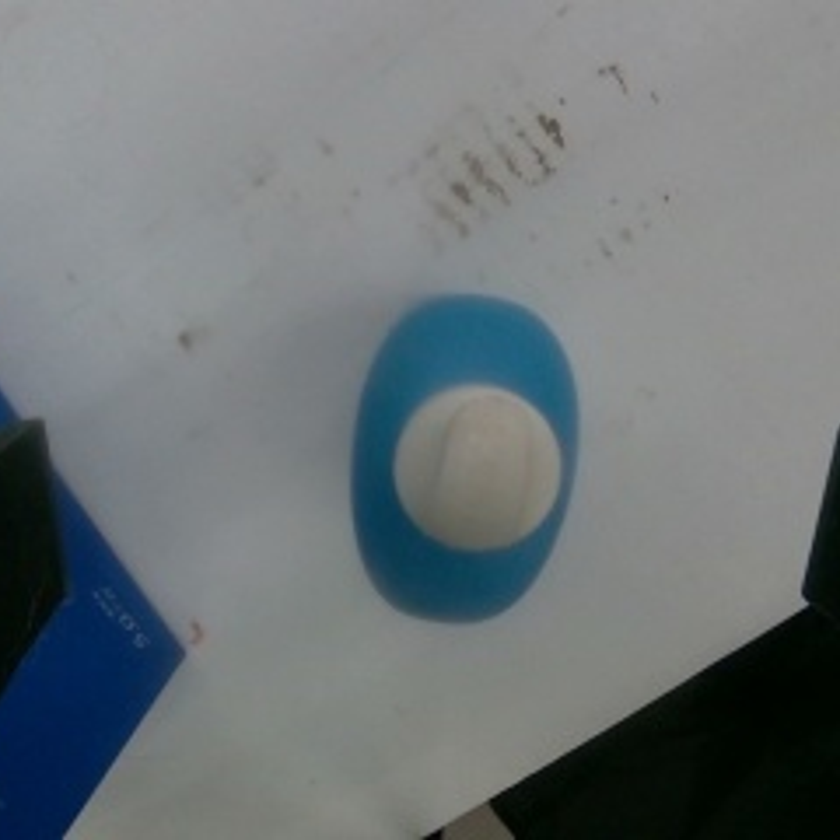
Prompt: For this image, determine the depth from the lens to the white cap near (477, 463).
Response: About 141 millimeters from the camera.

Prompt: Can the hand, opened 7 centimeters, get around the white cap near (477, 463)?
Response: yes

